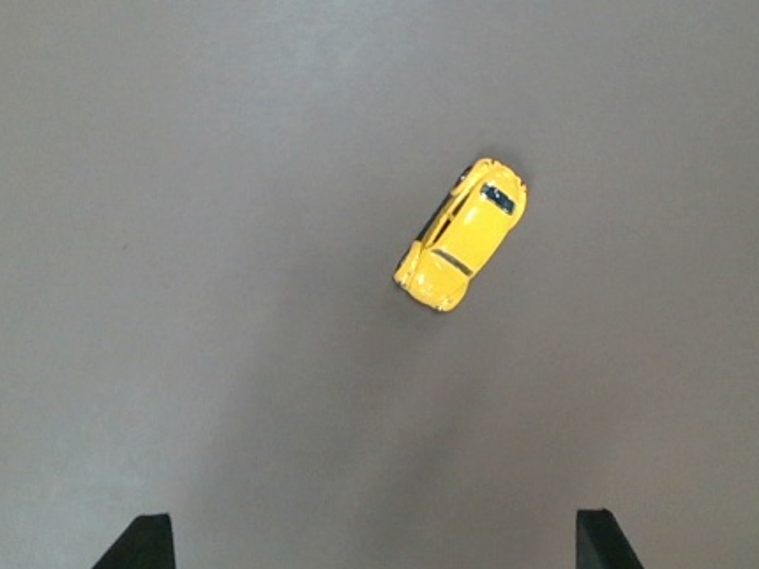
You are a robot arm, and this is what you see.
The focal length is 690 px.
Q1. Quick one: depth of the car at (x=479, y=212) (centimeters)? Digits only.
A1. 44.2

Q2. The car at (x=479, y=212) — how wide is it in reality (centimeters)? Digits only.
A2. 4.7

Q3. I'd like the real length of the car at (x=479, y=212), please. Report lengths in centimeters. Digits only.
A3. 10.8

